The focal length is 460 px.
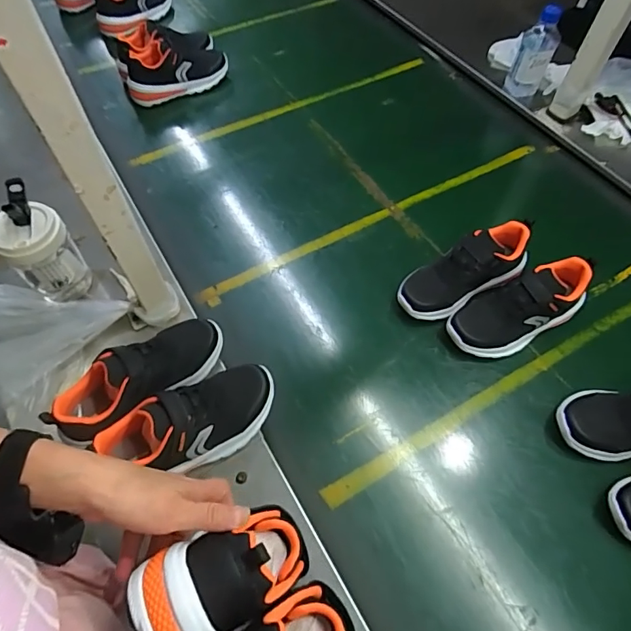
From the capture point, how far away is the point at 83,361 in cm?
64.7

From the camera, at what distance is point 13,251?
56.0cm

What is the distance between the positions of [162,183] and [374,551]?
0.717 meters

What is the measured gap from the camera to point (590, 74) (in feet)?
2.788

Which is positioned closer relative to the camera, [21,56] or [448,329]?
[21,56]

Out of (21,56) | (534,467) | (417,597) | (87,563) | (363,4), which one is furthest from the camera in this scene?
(363,4)

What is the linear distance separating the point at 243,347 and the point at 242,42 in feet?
2.809

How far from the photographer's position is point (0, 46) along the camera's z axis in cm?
31.9

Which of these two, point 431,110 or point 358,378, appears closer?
point 358,378

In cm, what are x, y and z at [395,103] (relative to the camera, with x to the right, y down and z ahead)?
(17.7, -46.9, 99.0)

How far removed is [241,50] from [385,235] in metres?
0.682

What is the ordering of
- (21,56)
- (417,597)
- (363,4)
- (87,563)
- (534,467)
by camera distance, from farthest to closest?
1. (363,4)
2. (534,467)
3. (417,597)
4. (87,563)
5. (21,56)

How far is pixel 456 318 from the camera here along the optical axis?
0.666 m

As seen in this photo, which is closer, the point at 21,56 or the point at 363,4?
the point at 21,56

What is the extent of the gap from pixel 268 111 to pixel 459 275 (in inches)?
22.94

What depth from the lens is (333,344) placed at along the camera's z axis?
0.679 metres

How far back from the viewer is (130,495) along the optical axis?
33.7cm

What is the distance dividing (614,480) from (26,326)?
32.43 inches

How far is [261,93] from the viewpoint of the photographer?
1030 millimetres

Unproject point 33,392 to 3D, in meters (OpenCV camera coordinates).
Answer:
(-0.365, 0.099, 0.593)

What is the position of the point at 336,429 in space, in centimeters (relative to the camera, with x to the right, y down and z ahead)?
(2.8, 15.2, 61.8)

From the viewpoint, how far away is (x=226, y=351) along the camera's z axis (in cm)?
67.7

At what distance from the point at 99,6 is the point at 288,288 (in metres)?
0.955
